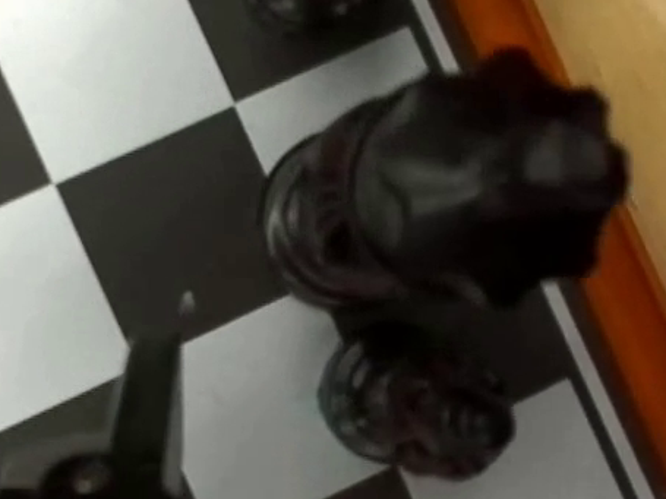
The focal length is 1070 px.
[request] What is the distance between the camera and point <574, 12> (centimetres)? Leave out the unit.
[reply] 25.1
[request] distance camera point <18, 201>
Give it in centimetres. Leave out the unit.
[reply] 20.9
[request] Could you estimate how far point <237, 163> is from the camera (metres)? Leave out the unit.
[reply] 0.216
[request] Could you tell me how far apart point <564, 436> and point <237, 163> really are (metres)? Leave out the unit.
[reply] 0.088
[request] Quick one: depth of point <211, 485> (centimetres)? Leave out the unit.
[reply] 21.2
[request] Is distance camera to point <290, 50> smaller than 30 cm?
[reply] Yes.
